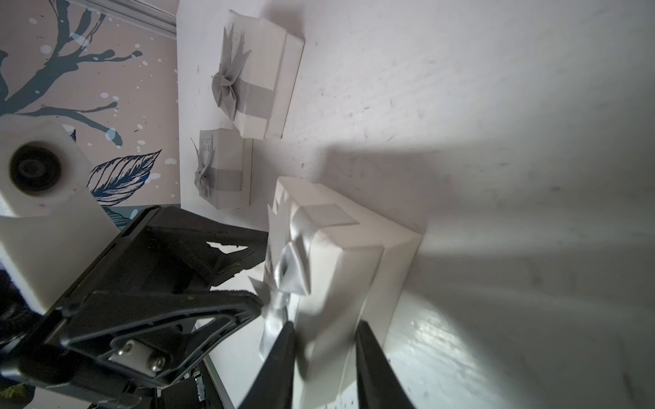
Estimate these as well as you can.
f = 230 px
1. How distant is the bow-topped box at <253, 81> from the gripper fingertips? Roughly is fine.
Roughly 0.15 m.
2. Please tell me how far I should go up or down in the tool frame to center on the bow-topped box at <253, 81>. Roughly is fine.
Up: 0.09 m.
